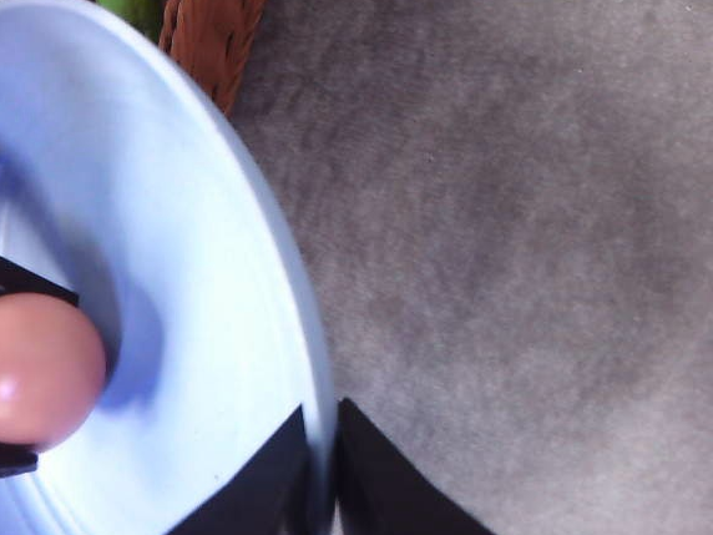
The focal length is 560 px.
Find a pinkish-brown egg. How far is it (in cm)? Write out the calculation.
Location: (19, 372)
Edges: (2, 441), (38, 295)
Span in pixels = √((38 - 2)² + (441 - 295)²) = 150 px
Actual span ≈ 4.2 cm
Depth = focal length · actual span / span in pixels = 560 · 4.2 / 150 = 15.7 cm
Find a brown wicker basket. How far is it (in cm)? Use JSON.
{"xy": [210, 23], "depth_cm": 22.2}
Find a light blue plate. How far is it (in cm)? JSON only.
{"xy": [71, 151], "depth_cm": 16.8}
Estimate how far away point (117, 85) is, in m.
0.142
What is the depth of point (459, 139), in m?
0.206
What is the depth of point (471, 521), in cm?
7.6
